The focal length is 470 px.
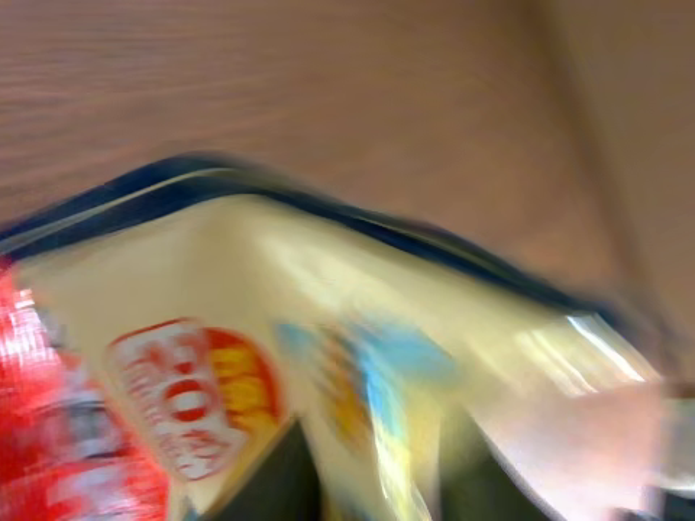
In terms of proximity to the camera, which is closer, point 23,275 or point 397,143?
point 23,275

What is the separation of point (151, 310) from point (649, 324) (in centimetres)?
75.1

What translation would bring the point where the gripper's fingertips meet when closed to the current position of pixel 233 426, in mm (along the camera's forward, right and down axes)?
(71, -46, 24)

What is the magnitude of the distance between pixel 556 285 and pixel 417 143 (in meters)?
0.24

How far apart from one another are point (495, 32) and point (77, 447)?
0.54 m

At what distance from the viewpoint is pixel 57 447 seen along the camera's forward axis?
0.15 m

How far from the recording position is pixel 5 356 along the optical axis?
153 mm

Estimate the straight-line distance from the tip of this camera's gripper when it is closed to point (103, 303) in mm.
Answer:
128

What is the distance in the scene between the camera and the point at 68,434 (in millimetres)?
152

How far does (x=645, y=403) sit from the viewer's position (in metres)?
0.61

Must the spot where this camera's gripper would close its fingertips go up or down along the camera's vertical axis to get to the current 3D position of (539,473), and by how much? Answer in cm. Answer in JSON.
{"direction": "down", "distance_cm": 14.6}

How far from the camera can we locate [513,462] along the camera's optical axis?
0.36 meters

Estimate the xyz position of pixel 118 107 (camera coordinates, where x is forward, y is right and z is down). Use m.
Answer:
(0.211, -0.099, -0.066)

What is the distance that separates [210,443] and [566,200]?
519mm

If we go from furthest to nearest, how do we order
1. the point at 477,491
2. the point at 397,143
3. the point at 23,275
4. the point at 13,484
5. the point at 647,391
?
the point at 647,391 > the point at 397,143 > the point at 23,275 > the point at 13,484 > the point at 477,491

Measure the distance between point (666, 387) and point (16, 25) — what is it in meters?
0.85

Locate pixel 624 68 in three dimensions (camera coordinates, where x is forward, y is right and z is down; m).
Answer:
(0.612, 0.379, -0.263)

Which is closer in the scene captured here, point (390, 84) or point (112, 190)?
point (112, 190)

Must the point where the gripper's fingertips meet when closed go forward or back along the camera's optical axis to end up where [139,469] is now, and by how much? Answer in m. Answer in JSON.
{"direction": "forward", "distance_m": 0.064}

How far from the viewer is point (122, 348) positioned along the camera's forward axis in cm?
17.1

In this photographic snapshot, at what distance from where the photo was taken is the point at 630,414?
0.56 m

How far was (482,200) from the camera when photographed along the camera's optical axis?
1.353 ft

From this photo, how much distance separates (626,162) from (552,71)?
0.17 metres

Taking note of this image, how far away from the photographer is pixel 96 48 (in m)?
0.21

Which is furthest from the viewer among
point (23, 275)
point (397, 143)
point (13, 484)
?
point (397, 143)

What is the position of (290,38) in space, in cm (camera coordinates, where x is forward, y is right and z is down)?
(29.1, -3.5, -13.6)

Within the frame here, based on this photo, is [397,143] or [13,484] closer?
[13,484]
